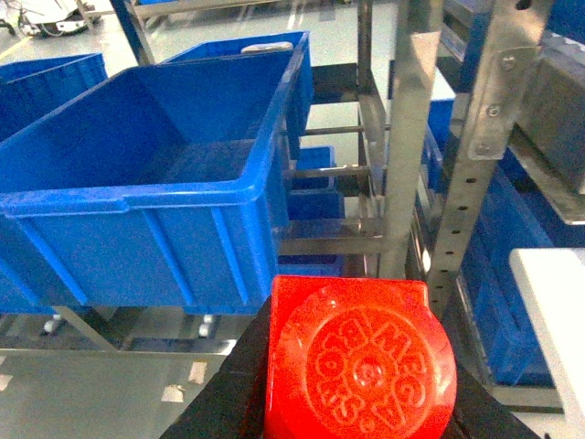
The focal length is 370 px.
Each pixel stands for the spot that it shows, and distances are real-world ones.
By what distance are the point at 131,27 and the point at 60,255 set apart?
91.2 cm

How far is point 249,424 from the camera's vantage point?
58mm

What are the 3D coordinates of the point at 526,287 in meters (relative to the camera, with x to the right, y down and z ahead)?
(0.237, 0.063, 0.381)

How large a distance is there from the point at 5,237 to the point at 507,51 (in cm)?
52.8

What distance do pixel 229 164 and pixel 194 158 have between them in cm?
8.8

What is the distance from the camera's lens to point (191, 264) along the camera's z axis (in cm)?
37.1

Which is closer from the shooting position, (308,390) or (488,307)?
(308,390)

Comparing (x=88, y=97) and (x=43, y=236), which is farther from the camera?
(x=88, y=97)

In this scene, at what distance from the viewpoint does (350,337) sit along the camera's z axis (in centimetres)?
6.6

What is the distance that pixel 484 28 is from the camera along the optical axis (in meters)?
0.342

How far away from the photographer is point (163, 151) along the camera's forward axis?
2.560ft

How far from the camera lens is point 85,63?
1.061 meters

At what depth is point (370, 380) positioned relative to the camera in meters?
0.065

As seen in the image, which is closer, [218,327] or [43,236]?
[43,236]

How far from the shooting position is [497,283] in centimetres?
63.2

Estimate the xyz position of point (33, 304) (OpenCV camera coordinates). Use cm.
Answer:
(-32.0, 9.2, 43.7)

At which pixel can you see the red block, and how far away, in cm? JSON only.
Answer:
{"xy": [360, 361], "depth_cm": 6.6}

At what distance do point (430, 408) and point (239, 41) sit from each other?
1171 millimetres
